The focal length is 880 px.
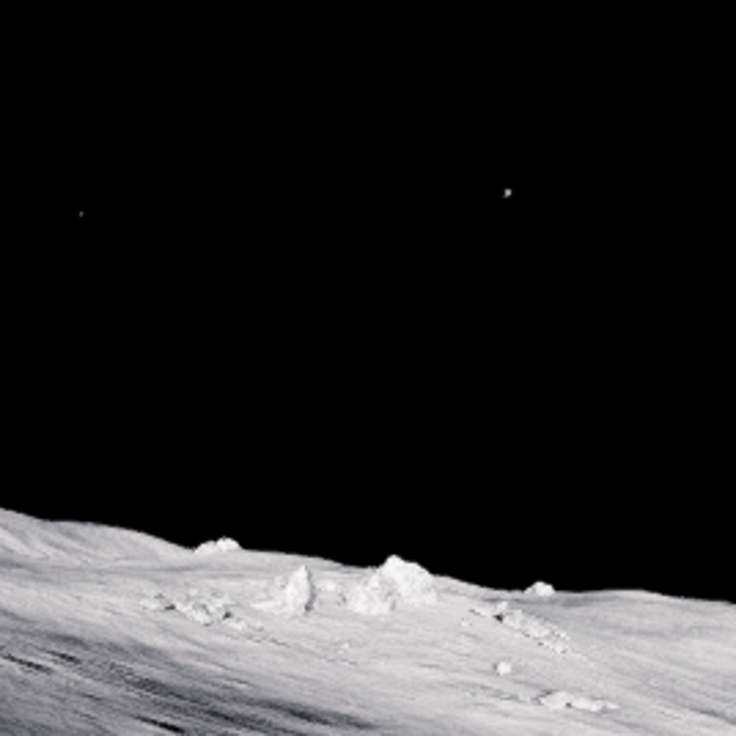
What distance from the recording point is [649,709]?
36437 mm

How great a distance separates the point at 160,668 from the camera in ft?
87.6

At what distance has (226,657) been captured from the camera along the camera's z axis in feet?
103

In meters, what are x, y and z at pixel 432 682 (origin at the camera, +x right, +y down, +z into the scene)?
(2.65, 13.11, 34.09)

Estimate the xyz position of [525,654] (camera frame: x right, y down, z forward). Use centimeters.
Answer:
(764, 1410, 4028)

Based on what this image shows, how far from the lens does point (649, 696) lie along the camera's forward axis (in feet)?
128

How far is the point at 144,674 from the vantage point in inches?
976

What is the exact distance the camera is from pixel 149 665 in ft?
87.5

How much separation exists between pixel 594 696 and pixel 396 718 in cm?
1306

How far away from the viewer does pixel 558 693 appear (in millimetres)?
34334

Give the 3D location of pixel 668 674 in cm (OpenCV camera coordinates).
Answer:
(1698, 1750, 4663)

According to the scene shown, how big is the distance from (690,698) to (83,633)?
29459mm

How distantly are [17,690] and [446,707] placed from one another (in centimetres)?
1795

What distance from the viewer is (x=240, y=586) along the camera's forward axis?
44121 mm

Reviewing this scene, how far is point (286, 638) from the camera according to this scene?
36.8 m
